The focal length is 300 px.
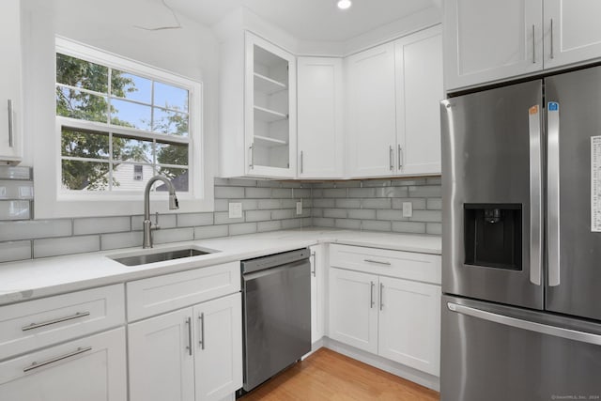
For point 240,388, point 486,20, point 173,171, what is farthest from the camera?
point 173,171

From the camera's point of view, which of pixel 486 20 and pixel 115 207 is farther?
pixel 115 207

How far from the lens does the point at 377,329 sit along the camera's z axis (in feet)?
6.93

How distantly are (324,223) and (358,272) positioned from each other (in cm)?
107

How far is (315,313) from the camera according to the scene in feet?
7.55

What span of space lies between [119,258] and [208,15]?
5.86 ft

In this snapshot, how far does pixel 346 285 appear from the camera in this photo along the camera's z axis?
2275 millimetres

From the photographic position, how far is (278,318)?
1931 millimetres

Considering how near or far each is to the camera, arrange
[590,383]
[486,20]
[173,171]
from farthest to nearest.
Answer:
[173,171], [486,20], [590,383]

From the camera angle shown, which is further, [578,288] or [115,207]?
[115,207]

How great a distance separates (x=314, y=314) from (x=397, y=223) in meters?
1.08

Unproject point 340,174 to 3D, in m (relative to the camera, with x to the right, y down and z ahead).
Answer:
(0.35, -0.23, 2.60)

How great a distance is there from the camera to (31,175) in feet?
5.13

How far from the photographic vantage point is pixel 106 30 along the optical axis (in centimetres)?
183

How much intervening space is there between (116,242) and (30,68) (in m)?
1.03

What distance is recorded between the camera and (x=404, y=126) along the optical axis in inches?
89.4

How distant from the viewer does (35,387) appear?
110 cm

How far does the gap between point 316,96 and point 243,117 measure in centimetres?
72

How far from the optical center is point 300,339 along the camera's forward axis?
210cm

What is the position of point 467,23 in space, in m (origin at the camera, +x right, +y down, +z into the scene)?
(0.86, -0.92, 1.56)

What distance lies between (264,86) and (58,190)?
1.56 meters

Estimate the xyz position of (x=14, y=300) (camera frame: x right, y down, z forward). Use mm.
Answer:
(-991, 348, 1043)

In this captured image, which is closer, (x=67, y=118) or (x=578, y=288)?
(x=578, y=288)
